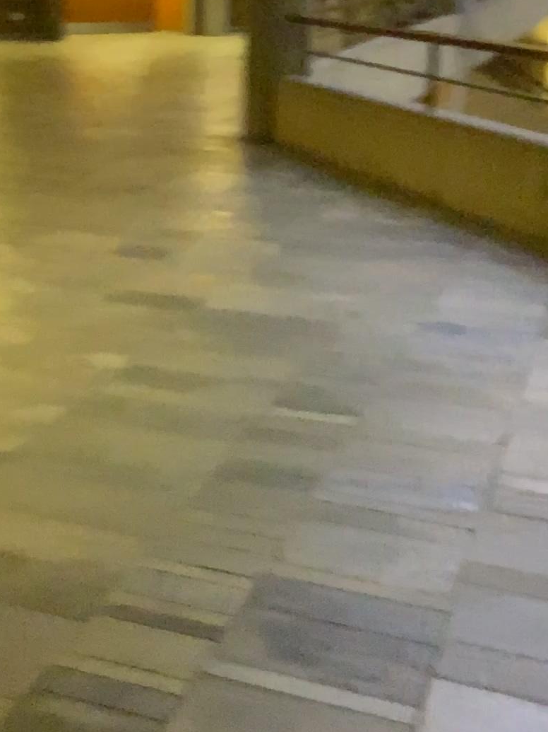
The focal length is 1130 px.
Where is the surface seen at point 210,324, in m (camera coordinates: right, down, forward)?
(-0.25, -0.16, 4.37)

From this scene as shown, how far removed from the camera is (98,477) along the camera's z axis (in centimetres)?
314

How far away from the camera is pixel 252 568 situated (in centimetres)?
275

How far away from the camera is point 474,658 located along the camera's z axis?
2450mm

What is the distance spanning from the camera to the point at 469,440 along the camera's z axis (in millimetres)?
3496

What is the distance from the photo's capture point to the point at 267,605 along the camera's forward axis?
261 cm

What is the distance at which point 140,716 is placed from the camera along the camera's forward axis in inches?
86.9

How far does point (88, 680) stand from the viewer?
2304 mm

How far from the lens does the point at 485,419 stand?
365 cm

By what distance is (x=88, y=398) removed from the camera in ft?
12.0
